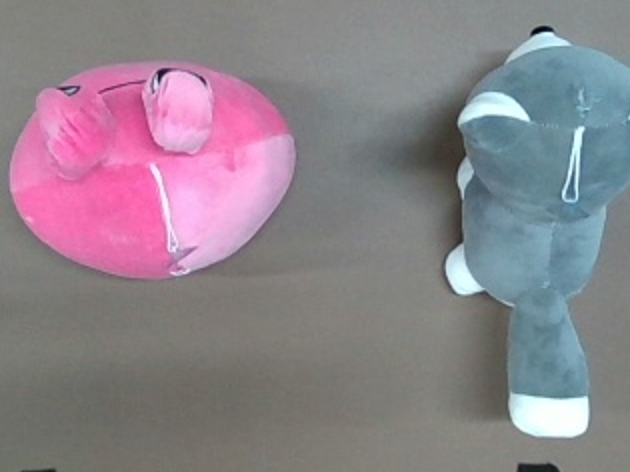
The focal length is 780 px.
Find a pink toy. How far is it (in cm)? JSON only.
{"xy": [151, 167], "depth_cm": 46.4}
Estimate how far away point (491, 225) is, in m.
0.535
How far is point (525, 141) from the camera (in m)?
0.458
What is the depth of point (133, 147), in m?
0.459
